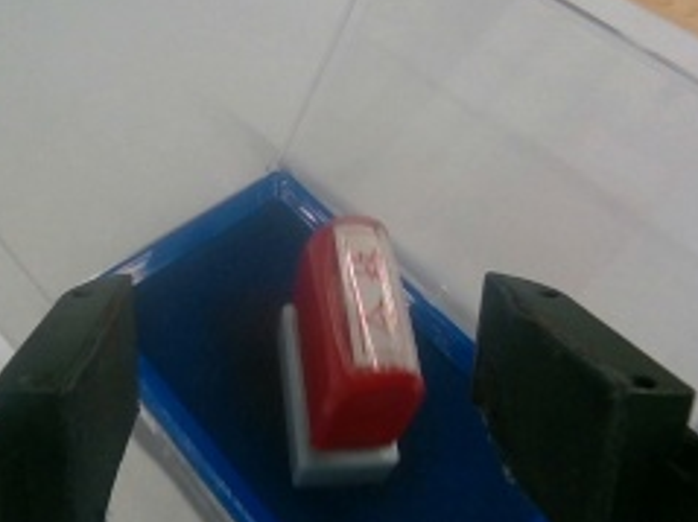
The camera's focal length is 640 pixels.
How much extra distance from the camera does pixel (404, 24) have compared with pixel (343, 360)? Measure in cm. Answer in a sentence.
Answer:
The extra depth of pixel (404, 24) over pixel (343, 360) is 15.9 centimeters.
Find the distance between pixel (661, 132) and the camera. Measure in cm. Answer in a sentence.
Answer:
Pixel (661, 132) has a depth from the camera of 27.7 centimeters.
What's the range from the camera to pixel (284, 468)? Measure in cm. Answer in a sentence.
Answer:
The scene depth at pixel (284, 468) is 15.5 centimeters.
What is the true 3D distance from pixel (404, 24) to pixel (240, 16)? Measure in cm. Answer in a sentence.
Answer:
In the real scene, pixel (404, 24) and pixel (240, 16) are separated by 7.2 centimeters, point to point.
how far is pixel (59, 386) from pixel (284, 468) in real life
Measure in cm. Answer in a sentence.
Answer:
Measured point to point, pixel (284, 468) and pixel (59, 386) are 9.8 centimeters apart.
Tell me which of pixel (579, 330) and pixel (240, 16) is more distant from the lens. Answer in a sentence.
Answer:
Comparing how far pixel (579, 330) and pixel (240, 16) are from the camera, the farther is pixel (240, 16).
How far do you reckon pixel (343, 360) is from pixel (661, 132)? Measure in cm. Answer in a sentence.
Answer:
The vector from pixel (343, 360) to pixel (661, 132) has a length of 20.5 centimeters.
What's the distance to pixel (59, 386) from the camera position? Measure in cm. Answer in a sentence.
Answer:
Pixel (59, 386) is at a depth of 6.6 centimeters.
